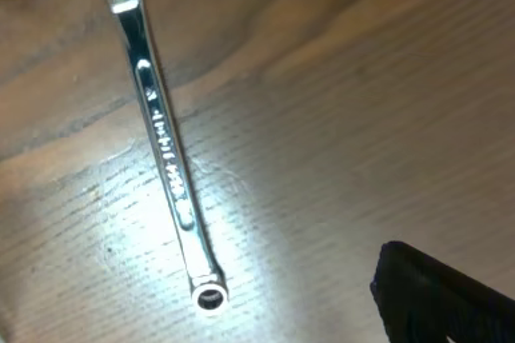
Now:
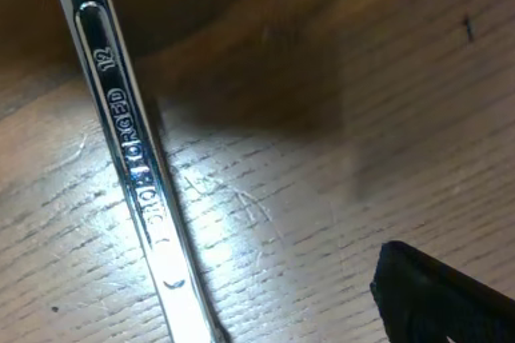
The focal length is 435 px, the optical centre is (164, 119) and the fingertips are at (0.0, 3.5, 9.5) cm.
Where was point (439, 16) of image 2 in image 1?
[343, 68]
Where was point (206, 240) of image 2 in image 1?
[207, 204]
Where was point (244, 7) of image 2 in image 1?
[231, 60]
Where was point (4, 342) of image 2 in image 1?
[75, 273]
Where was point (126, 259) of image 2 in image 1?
[158, 216]
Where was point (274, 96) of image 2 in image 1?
[248, 113]
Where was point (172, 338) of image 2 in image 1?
[185, 270]
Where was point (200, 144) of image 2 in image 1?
[204, 142]
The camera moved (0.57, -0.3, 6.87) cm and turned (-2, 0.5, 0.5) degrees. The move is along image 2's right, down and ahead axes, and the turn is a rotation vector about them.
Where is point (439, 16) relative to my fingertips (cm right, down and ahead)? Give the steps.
Match in image 1: (343, 68)
Lens distortion: small
With the camera's turn undone = (343, 68) rotated by (2, -0.5, -0.5) degrees = (339, 51)
Parallax in x = 339 - 439 = -100 px
Pixels from centre = 339 - 164 = 175 px
Depth = (focal length × move right - pixels from centre × move ahead) / parallax = (435 × 0.57 - 175 × 6.87) / (-100) = (247.95 - 1202.25) / (-100) = -954.3 / (-100) = 9.5 cm
Right of the camera = (x - centre x) × depth / focal length = (439 - 164) × 9.5 / 435 = 6.0 cm
Down from the camera = (y - centre y) × depth / focal length = (16 - 119) × 9.5 / 435 = -2.2 cm
Offset = (right, down, depth) - fingertips = (6.0, -2.2, 9.5) - (0.0, 3.5, 9.5) = (6.0, -5.7, 0.0) cm
Is that point where the fingertips would close? no
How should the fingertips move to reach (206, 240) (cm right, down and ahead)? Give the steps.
Match in image 1: (207, 204)
Lens distortion: small
With the camera's turn undone = (207, 204) rotated by (2, -0.5, -0.5) degrees = (204, 188)
Parallax in y = 188 - 240 = -52 px
Pixels from centre = 188 - 119 = 69 px
Depth = (focal length × move down - pixels from centre × move ahead) / parallax = (435 × (-0.3) - 69 × 6.87) / (-52) = (-130.5 - 474.03) / (-52) = -604.53 / (-52) = 11.6 cm
Right of the camera = (x - centre x) × depth / focal length = (206 - 164) × 11.6 / 435 = 1.1 cm
Down from the camera = (y - centre y) × depth / focal length = (240 - 119) × 11.6 / 435 = 3.2 cm
Offset = (right, down, depth) - fingertips = (1.1, 3.2, 11.6) - (0.0, 3.5, 9.5) = (1.1, -0.3, 2.1) cm
Is that point where the fingertips would close? no
